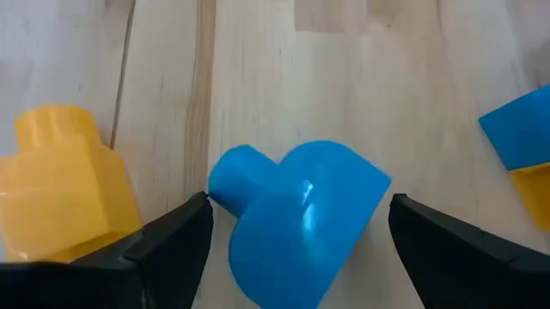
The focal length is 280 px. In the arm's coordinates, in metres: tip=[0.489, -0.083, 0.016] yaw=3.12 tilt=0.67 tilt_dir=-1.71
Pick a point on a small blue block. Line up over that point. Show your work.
Small blue block: pixel (296, 210)
Spot straight below the gripper: (303, 205)
Gap right in the picture ~ -0.006 m
Gap up in the picture ~ -0.005 m
Picture right, in the arm's axes = (cos(yaw), sin(yaw)) = (cos(3.12), sin(3.12)) = (-1.000, 0.022)
Picture up, in the arm's axes = (-sin(yaw), cos(yaw)) = (-0.022, -1.000)
Move = gap right * picture right + gap up * picture up = -0.006 * (-1.000, 0.022) + (-0.005) * (-0.022, -1.000) = (0.006, 0.005) m
Target = tip + move = (0.489, -0.083) + (0.006, 0.005) = (0.495, -0.078) m
Length of the move = sqrt(0.006**2 + 0.005**2) = 0.008 m
Lined up before moving (within 0.02 m)? 0.008 < 0.02, so yes
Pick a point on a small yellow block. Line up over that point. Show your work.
Small yellow block: pixel (59, 185)
Spot straight below the gripper: (303, 205)
Gap right in the picture ~ -0.084 m
Gap up in the picture ~ 0.003 m
Picture right, in the arm's axes = (cos(yaw), sin(yaw)) = (cos(3.12), sin(3.12)) = (-1.000, 0.022)
Picture up, in the arm's axes = (-sin(yaw), cos(yaw)) = (-0.022, -1.000)
Move = gap right * picture right + gap up * picture up = -0.084 * (-1.000, 0.022) + 0.003 * (-0.022, -1.000) = (0.084, -0.005) m
Target = tip + move = (0.489, -0.083) + (0.084, -0.005) = (0.573, -0.088) m
Length of the move = sqrt(0.084**2 + (-0.005)**2) = 0.084 m
Lined up before moving (within 0.02 m)? 0.084 >= 0.02, so no
